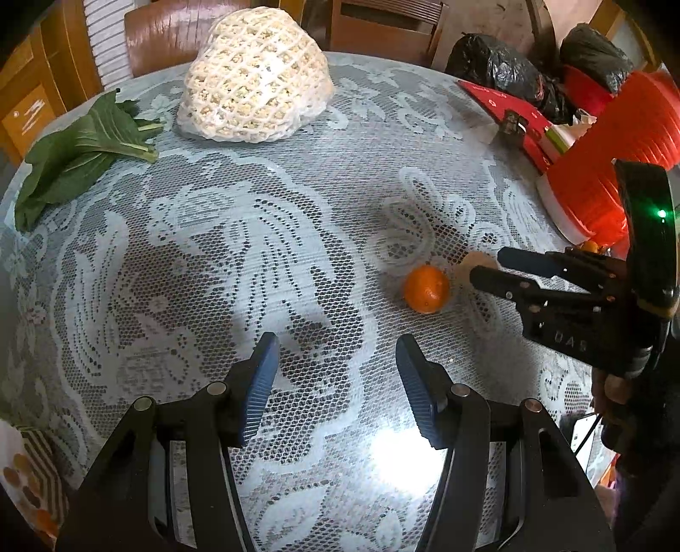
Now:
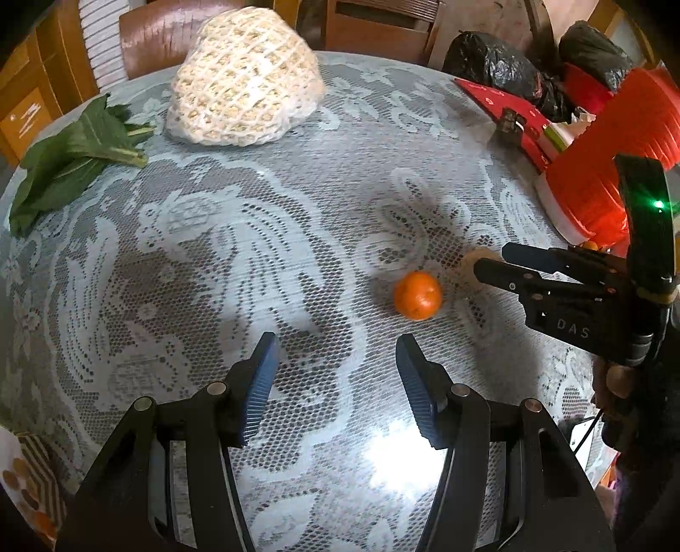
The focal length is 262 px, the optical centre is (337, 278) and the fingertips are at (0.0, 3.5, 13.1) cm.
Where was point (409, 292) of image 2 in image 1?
[417, 286]
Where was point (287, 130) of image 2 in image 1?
[298, 128]
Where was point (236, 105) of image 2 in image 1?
[249, 102]
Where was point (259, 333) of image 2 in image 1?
[267, 329]
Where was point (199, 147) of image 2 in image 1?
[211, 143]
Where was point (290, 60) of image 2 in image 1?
[302, 60]
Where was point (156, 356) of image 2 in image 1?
[167, 349]
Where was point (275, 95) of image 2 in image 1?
[287, 94]
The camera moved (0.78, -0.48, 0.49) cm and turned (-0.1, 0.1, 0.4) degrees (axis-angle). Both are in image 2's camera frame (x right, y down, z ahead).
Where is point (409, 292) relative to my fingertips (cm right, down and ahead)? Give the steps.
Same point in image 1: (417, 286)
Lens distortion: small
Without the rotation = (417, 286) rotated by (0.1, -0.1, -0.4) degrees = (417, 285)
Disparity in x = 417 - 409 = 8 px, too small to triangulate
Depth by eye ≈ 16.7 cm
Right of the camera = (x - centre x) · depth / focal length = (409 - 337) · 16.7 / 262 = 4.6 cm
Down from the camera = (y - centre y) · depth / focal length = (292 - 278) · 16.7 / 262 = 0.9 cm
From the fingertips = (right, down, depth) - fingertips = (4.6, 0.9, 16.7) - (0.0, 3.5, 13.1) = (4.6, -2.6, 3.6) cm
Would the fingertips close on that exact spot? no
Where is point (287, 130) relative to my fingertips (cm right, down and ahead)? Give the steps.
Same point in image 1: (298, 128)
Lens distortion: too large to triangulate
Depth by eye ≈ 21.4 cm
Right of the camera ≈ -4.6 cm
Down from the camera ≈ -13.9 cm
From the fingertips = (right, down, depth) - fingertips = (-4.6, -13.9, 21.4) - (0.0, 3.5, 13.1) = (-4.6, -17.4, 8.3) cm
Would the fingertips close on that exact spot? no
